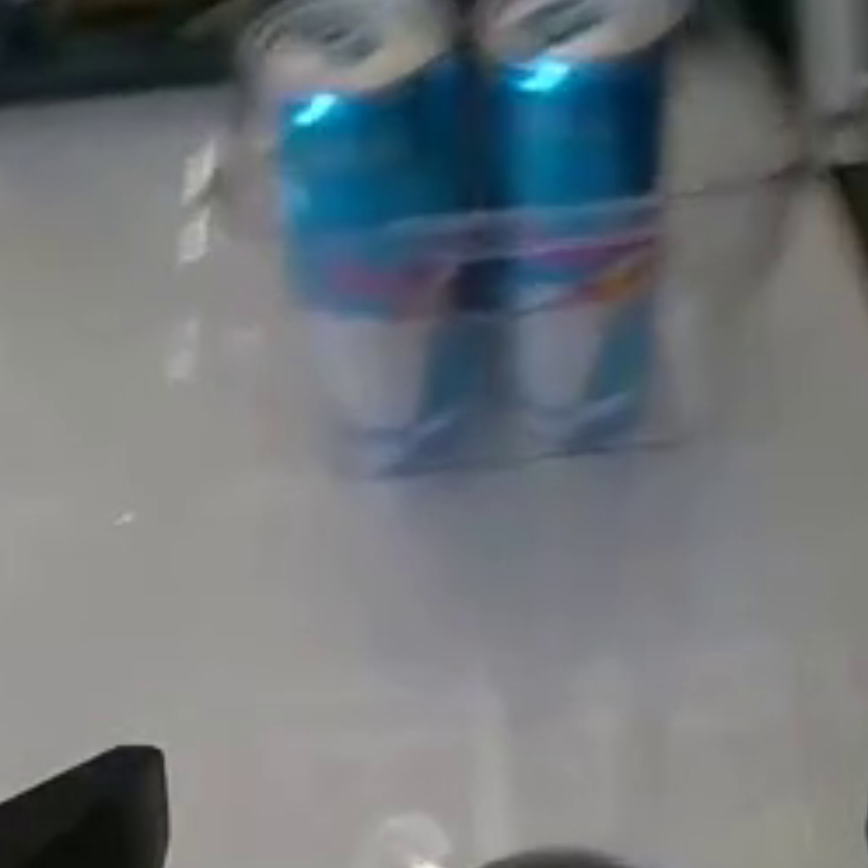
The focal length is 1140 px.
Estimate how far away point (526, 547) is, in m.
0.367
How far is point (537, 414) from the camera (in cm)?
36.2
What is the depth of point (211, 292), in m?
0.450
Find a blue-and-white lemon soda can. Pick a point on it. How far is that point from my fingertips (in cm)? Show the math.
Where the fingertips would meet: pixel (536, 803), depth: about 11.0 cm
Blue-and-white lemon soda can: pixel (348, 50), depth: about 28.4 cm
Ahead = object depth - fingertip depth = 28.4 - 11.0 = 17.4 cm
Right of the fingertips: about -3.1 cm
Down from the fingertips: about -15.8 cm
Distance = sqrt(ahead^2 + right^2 + down^2) = sqrt(17.4^2 + (-3.1)^2 + (-15.8)^2) = 23.7 cm
